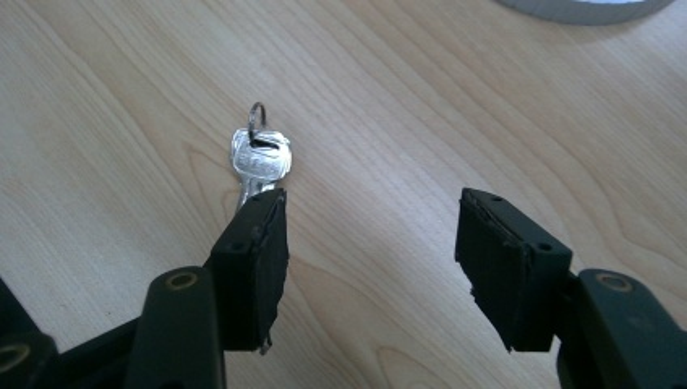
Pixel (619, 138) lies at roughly 0.175 m from the camera.
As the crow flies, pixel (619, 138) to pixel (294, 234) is 0.168 m.
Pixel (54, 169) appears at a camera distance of 0.168 m.
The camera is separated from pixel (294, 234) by 0.164 m.
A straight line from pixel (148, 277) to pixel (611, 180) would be 0.225 m long.
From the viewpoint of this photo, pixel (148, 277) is 0.159 m away.
